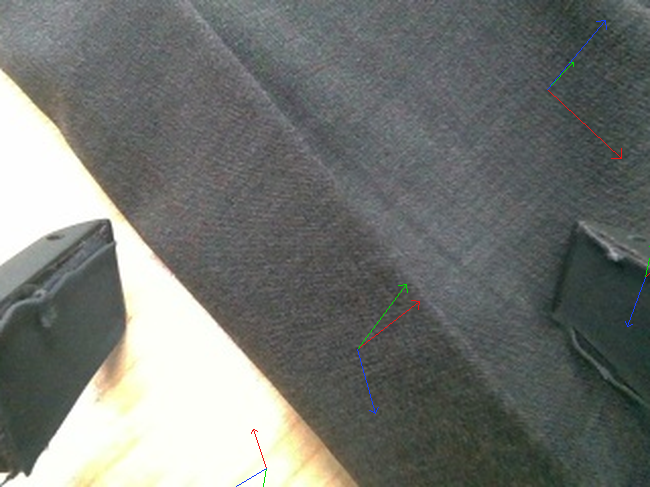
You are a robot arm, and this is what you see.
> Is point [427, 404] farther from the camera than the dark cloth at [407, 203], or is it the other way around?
dark cloth at [407, 203]
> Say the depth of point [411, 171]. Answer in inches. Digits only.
4.5
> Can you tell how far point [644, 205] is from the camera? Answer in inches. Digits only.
4.6
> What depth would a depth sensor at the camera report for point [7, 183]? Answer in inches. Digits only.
4.5
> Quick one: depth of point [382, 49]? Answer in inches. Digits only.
5.0
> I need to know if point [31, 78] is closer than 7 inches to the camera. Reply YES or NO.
YES
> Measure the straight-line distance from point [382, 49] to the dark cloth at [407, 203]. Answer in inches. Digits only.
1.9
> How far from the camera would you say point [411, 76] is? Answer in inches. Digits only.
4.9
